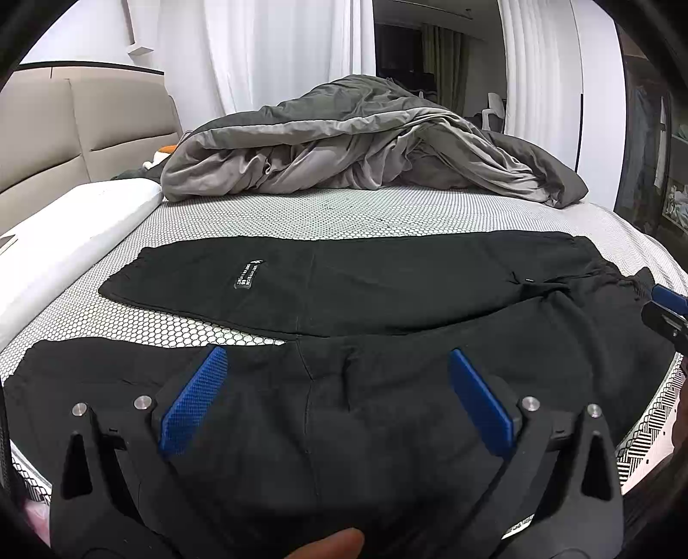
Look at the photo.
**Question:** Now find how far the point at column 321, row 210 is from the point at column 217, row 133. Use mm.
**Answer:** around 392 mm

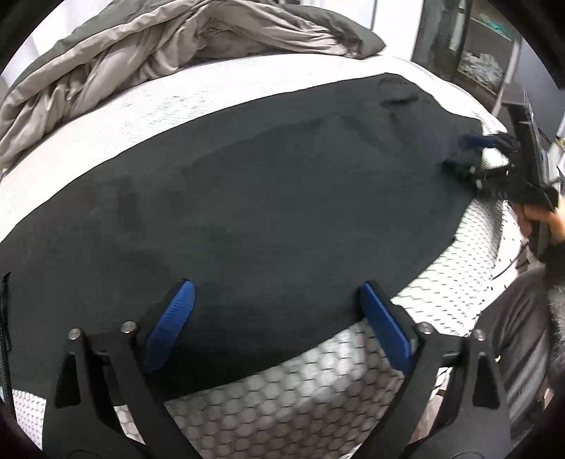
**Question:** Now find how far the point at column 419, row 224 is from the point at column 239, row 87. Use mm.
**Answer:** around 434 mm

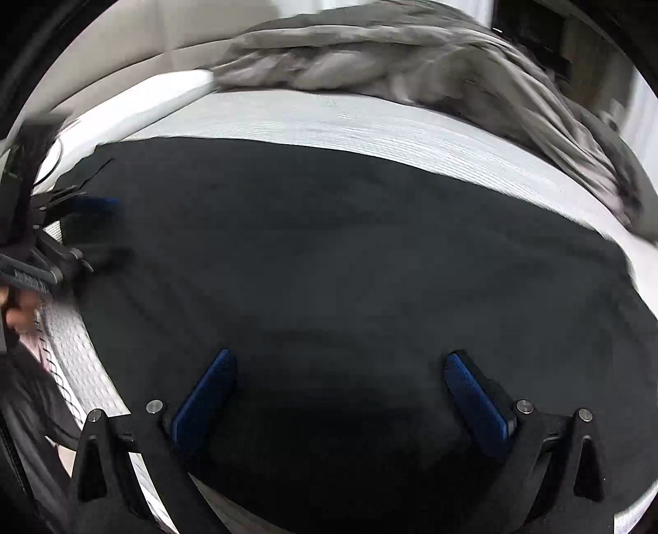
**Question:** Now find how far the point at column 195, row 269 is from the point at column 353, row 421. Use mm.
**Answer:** around 116 mm

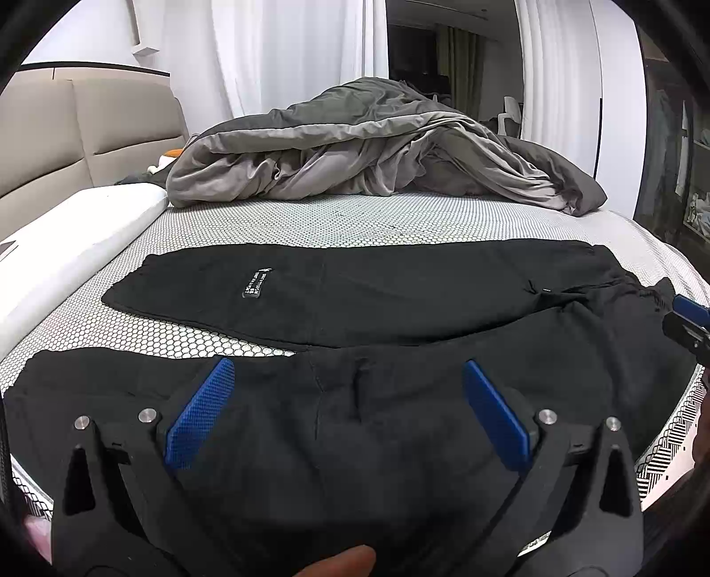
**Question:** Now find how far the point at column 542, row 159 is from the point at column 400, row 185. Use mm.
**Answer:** around 641 mm

